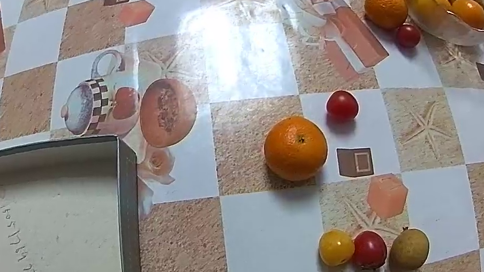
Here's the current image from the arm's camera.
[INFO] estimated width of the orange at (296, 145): 38 mm
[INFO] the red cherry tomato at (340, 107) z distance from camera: 206 mm
